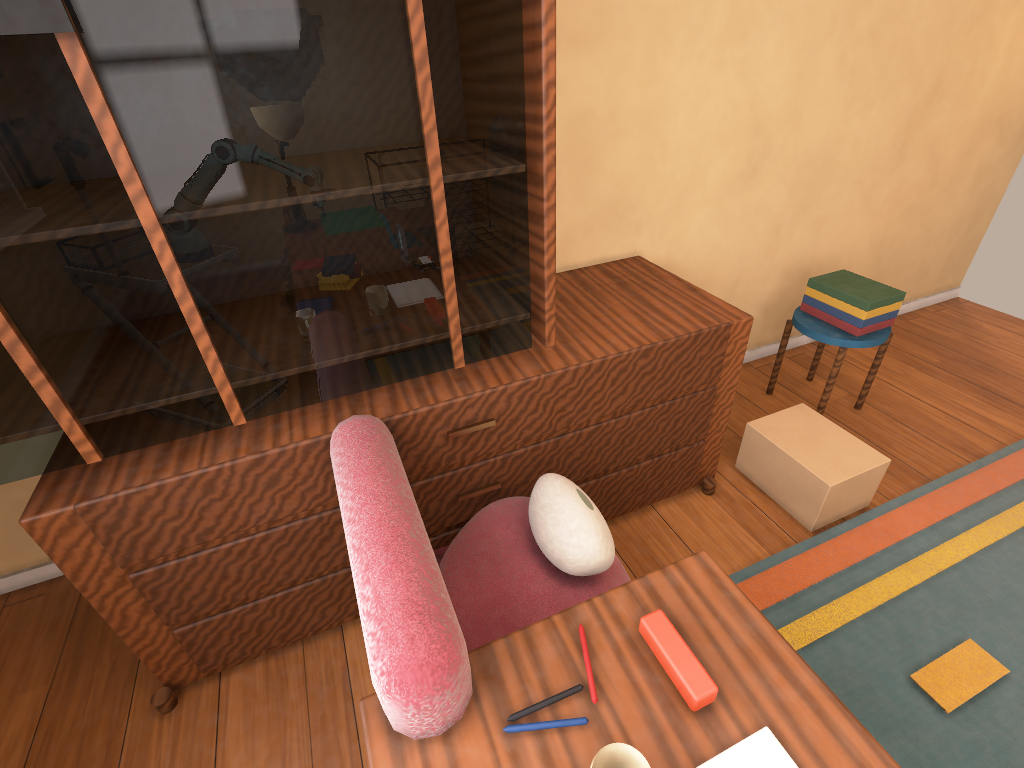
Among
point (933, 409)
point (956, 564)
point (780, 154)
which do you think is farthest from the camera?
point (933, 409)

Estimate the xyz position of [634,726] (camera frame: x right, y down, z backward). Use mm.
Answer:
(226, 631, -934)

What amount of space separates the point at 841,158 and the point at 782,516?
195.3 cm

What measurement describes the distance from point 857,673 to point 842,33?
8.812ft

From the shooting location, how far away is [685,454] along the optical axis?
7.238 ft

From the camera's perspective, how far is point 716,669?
1010 millimetres

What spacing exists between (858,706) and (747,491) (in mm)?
935

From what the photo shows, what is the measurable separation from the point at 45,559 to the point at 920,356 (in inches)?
188.62

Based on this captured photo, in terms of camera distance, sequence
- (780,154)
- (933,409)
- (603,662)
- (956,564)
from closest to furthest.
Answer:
(603,662) → (956,564) → (780,154) → (933,409)

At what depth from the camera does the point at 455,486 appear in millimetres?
1758

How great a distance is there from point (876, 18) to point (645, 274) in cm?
162.7

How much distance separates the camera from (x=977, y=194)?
3365 millimetres

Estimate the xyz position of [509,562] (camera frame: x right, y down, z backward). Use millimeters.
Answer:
(-8, 545, -1548)

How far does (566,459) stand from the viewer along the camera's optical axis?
1914mm

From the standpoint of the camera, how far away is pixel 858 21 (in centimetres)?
233.9

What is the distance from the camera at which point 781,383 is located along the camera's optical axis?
3.070m

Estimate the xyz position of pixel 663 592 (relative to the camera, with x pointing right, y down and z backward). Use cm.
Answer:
(34.5, 47.5, -115.3)

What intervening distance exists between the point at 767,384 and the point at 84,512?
3197mm

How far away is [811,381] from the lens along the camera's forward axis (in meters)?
3.072

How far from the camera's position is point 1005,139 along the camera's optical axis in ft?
10.461

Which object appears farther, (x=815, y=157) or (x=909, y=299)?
(x=909, y=299)

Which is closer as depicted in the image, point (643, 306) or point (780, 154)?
point (643, 306)

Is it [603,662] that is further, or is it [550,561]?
[550,561]
